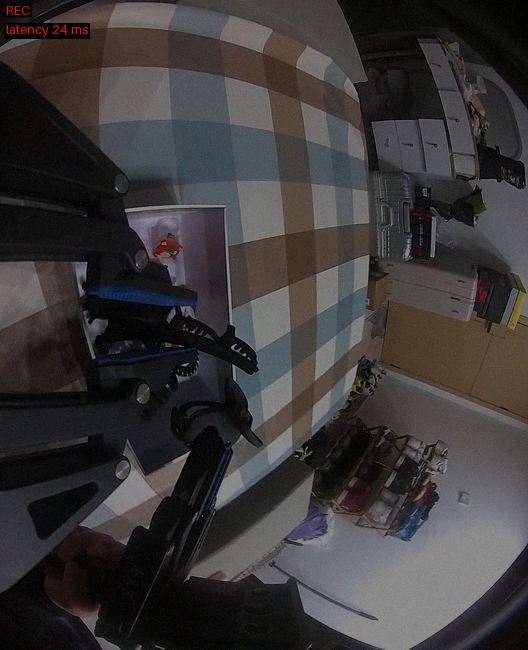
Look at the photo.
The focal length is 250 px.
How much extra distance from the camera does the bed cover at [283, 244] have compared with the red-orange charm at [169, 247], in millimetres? 112 mm
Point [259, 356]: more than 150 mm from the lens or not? yes
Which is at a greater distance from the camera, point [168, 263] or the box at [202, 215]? point [168, 263]
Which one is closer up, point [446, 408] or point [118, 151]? point [118, 151]
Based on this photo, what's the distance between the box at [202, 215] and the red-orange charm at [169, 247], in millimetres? 33 mm
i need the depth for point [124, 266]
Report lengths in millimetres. 75 mm
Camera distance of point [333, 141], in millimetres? 291 mm
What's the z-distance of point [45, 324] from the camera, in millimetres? 137 mm
